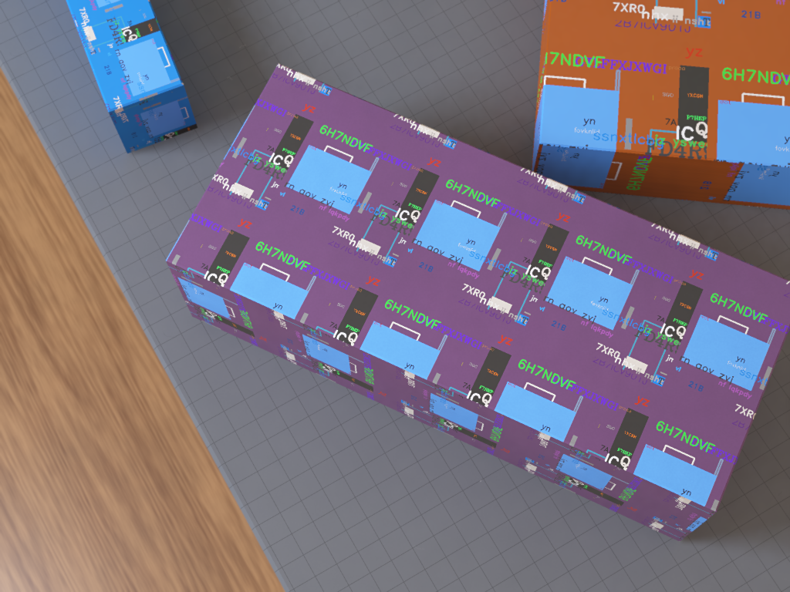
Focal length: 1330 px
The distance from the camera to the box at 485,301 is 56.3 centimeters.
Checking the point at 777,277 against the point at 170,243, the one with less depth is the point at 777,277.
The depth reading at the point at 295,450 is 62.1 centimeters.
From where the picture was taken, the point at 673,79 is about 62.9 centimeters away.
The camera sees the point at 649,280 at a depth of 56.5 centimeters.
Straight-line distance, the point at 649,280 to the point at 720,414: 6.4 centimeters.
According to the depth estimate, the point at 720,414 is 54.6 centimeters from the camera.
